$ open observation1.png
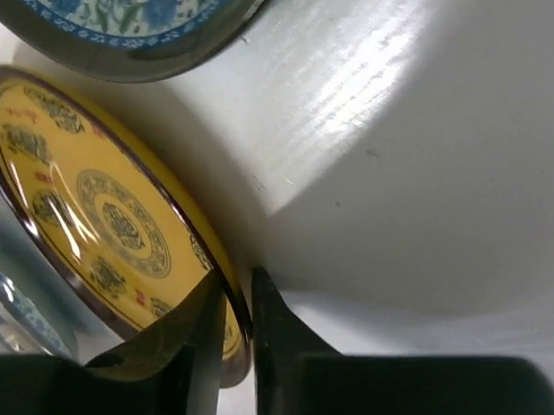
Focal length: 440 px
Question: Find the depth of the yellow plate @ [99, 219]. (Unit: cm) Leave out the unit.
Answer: 19.0

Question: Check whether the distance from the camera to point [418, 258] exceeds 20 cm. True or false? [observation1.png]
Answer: false

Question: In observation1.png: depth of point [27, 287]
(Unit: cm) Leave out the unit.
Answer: 28.4

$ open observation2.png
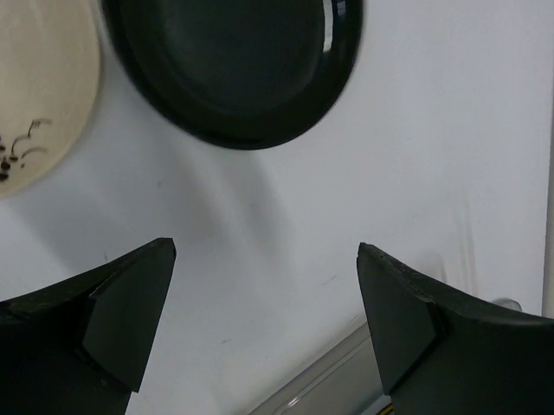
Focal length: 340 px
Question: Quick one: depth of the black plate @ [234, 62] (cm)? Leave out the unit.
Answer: 20.0

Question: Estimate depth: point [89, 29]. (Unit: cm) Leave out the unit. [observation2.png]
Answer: 15.7

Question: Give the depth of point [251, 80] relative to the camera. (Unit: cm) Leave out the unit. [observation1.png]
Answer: 10.1

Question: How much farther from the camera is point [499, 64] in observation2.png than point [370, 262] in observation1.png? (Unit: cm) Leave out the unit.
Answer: 20.7

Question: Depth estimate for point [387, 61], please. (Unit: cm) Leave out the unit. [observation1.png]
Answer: 8.0

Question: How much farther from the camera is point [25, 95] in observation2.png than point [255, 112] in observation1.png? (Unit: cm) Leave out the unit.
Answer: 5.5

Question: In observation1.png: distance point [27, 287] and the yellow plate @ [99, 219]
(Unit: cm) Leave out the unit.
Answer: 13.7

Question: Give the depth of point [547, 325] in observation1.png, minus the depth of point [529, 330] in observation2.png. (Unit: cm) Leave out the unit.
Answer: 4.4

